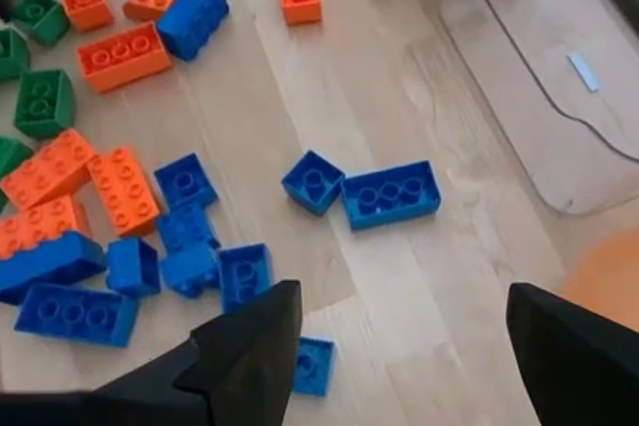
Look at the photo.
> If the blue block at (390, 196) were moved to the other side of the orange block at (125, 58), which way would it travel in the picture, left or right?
Left
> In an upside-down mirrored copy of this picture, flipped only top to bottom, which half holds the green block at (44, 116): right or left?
Left
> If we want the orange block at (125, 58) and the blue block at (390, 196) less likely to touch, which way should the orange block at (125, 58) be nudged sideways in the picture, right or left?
Left
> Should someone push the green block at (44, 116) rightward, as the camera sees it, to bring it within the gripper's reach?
Yes
